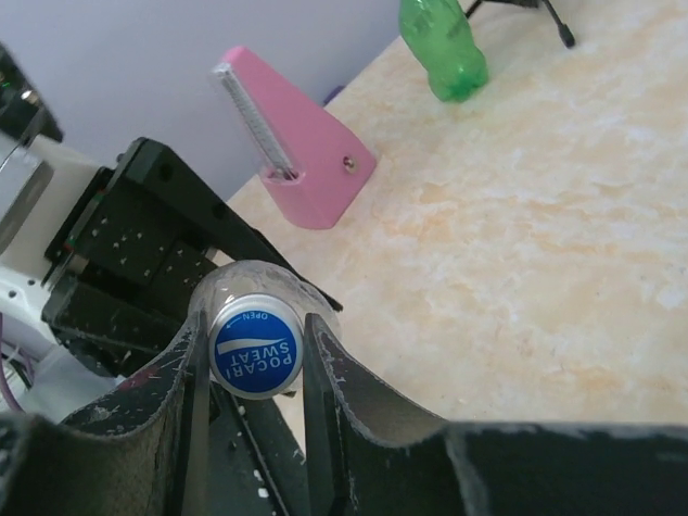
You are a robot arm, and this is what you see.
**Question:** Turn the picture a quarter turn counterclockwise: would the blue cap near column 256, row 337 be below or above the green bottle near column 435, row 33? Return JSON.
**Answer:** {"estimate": "below"}

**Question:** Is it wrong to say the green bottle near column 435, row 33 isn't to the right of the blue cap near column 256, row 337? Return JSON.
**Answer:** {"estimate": "yes"}

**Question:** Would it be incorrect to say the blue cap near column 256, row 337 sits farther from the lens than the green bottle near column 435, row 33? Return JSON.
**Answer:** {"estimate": "yes"}

